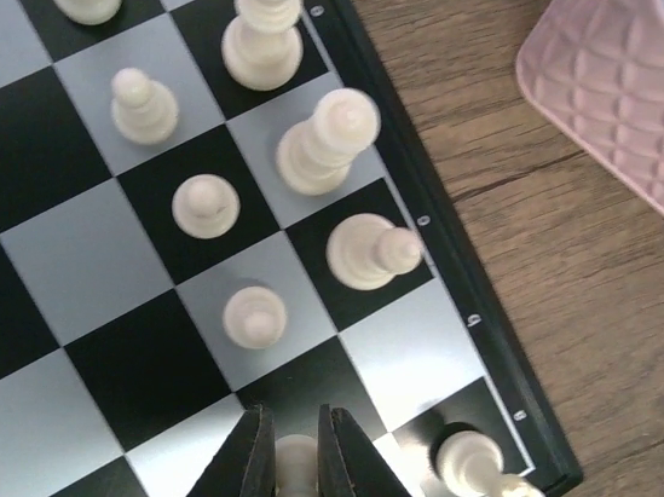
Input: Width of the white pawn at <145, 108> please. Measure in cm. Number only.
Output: 1.5
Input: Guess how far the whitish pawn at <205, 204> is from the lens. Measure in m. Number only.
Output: 0.101
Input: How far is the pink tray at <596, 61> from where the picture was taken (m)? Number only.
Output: 0.123
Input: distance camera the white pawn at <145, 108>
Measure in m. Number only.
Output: 0.108
